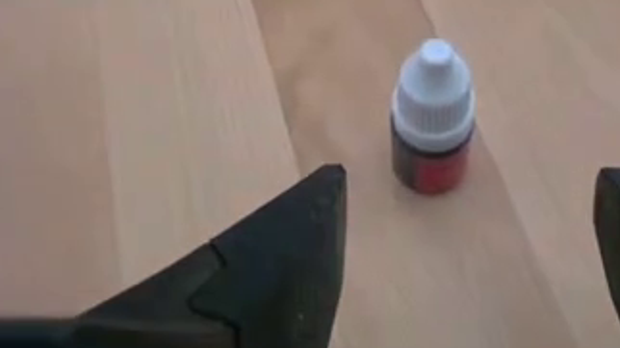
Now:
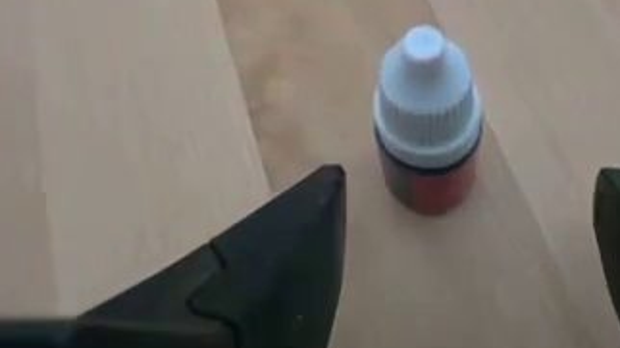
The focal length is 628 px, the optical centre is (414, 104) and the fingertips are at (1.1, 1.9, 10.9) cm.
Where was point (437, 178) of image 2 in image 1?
[437, 161]
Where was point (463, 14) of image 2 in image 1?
[461, 37]
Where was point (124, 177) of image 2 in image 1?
[176, 159]
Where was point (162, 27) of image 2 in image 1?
[210, 36]
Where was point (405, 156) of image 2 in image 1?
[414, 141]
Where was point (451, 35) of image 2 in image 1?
[456, 48]
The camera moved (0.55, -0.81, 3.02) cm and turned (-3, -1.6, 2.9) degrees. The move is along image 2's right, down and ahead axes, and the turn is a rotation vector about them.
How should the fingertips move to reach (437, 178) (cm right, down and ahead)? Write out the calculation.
In image 1: (437, 161)
Lens distortion: small
Without the rotation = (437, 161) rotated by (3, 1.6, -2.9) degrees = (456, 126)
Disparity in y = 126 - 178 = -52 px
Pixels from centre = 126 - 104 = 22 px
Depth = (focal length * move down - pixels from centre * move ahead) / disparity = (628 * (-0.81) - 22 * 3.02) / (-52) = (-508.68 - 66.44) / (-52) = -575.12 / (-52) = 11.1 cm
Right of the camera = (x - centre x) * depth / focal length = (437 - 414) * 11.1 / 628 = 0.4 cm
Down from the camera = (y - centre y) * depth / focal length = (178 - 104) * 11.1 / 628 = 1.3 cm
Offset = (right, down, depth) - fingertips = (0.4, 1.3, 11.1) - (1.1, 1.9, 10.9) = (-0.7, -0.6, 0.2) cm
Is that point where the fingertips would close? yes
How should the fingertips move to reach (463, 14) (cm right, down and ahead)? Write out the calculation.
In image 1: (461, 37)
Lens distortion: small
Without the rotation = (461, 37) rotated by (3, 1.6, -2.9) degrees = (475, 1)
Disparity in y = 1 - 14 = -13 px
Pixels from centre = 1 - 104 = -103 px
Depth = (focal length * move down - pixels from centre * move ahead) / disparity = (628 * (-0.81) - (-103) * 3.02) / (-13) = (-508.68 - (-311.06)) / (-13) = -197.62 / (-13) = 15.2 cm
Right of the camera = (x - centre x) * depth / focal length = (463 - 414) * 15.2 / 628 = 1.2 cm
Down from the camera = (y - centre y) * depth / focal length = (14 - 104) * 15.2 / 628 = -2.2 cm
Offset = (right, down, depth) - fingertips = (1.2, -2.2, 15.2) - (1.1, 1.9, 10.9) = (0.1, -4.1, 4.3) cm
Is that point where the fingertips would close? no
